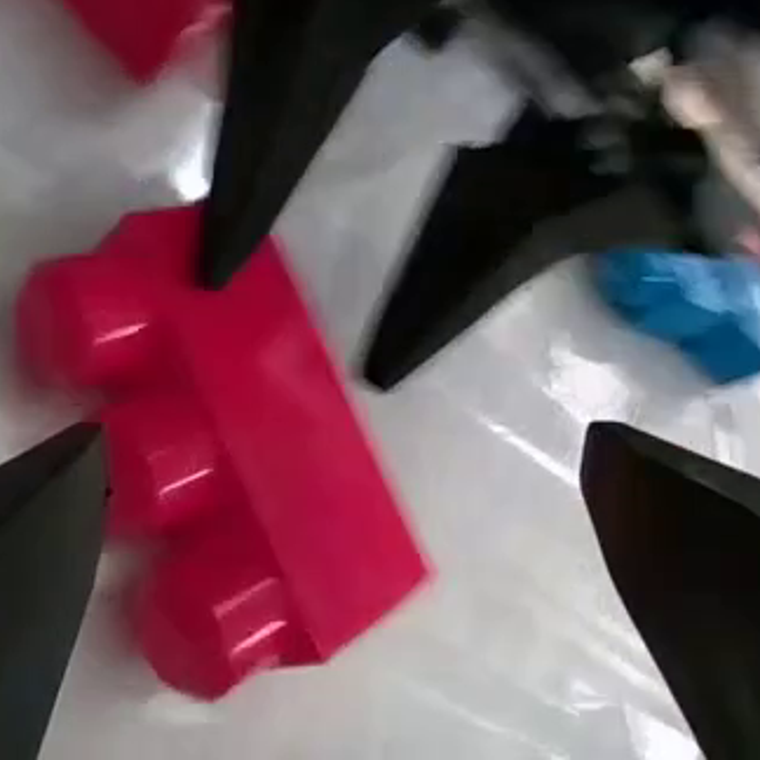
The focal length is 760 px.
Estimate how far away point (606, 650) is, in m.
0.25
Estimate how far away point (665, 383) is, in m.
0.36
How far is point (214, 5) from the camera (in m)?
0.20
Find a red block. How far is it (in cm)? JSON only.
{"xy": [247, 479], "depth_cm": 14.5}
